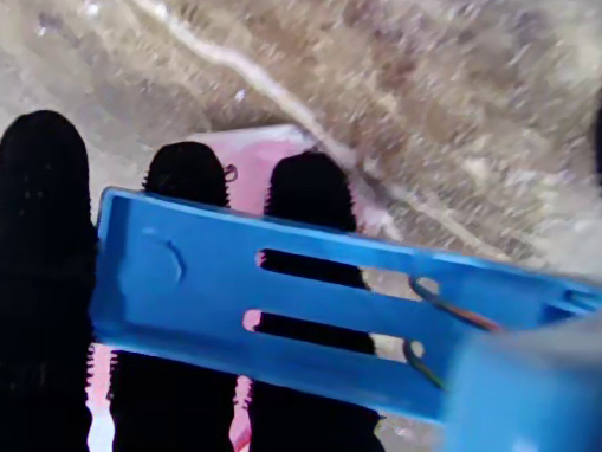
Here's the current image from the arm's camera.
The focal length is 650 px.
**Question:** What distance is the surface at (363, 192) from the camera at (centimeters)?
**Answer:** 22.9cm or so.

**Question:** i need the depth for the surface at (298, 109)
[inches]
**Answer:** Maybe 7.8in.

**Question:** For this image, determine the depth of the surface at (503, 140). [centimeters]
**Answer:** Roughly 17.7cm from the viewpoint.

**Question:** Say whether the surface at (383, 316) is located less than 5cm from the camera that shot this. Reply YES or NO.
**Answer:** NO

